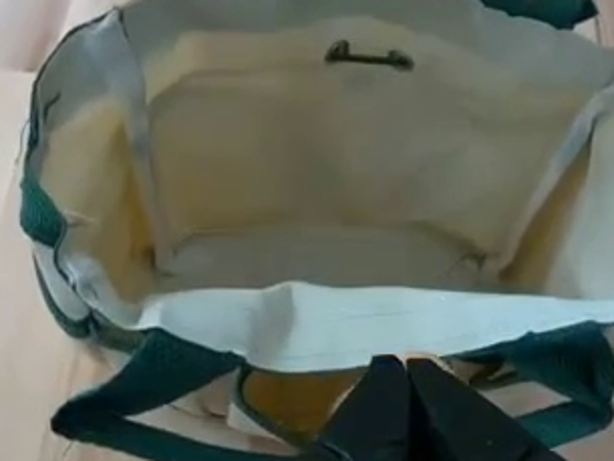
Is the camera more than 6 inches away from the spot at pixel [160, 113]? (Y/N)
Y

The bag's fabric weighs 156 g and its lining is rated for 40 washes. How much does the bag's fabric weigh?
156 g

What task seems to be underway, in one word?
Packing

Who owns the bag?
The photo doesn't show who owns the bag.

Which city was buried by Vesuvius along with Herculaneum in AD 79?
Pompeii was buried by the eruption of Vesuvius in AD 79.

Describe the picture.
A dark gripper reaches toward an open, pale fabric bag with green straps, resting on a light surface.

